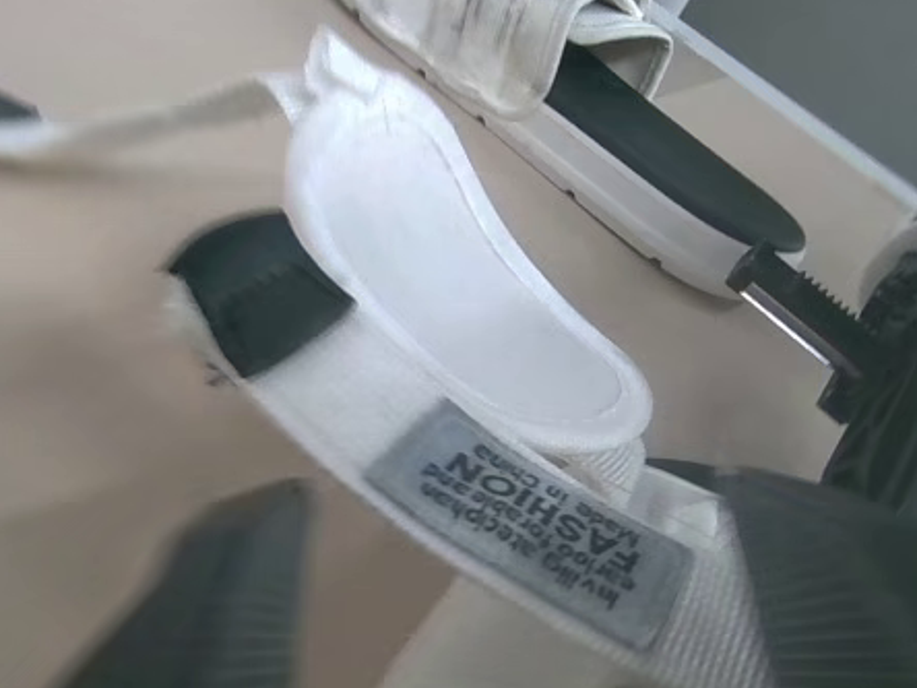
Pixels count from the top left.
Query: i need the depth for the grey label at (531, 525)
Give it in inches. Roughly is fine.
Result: 4in
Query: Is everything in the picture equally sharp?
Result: No, the picture is soft overall, and the dark gripper parts near the bottom corners are especially blurry.
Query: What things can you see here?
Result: There is a white strap with a grey printed label, a white padded piece, a white shoe or sandal with a dark insole, and dark gripper parts on a beige surface.
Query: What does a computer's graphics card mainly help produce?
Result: Images on the screen
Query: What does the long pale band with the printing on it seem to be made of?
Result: Woven fabric webbing
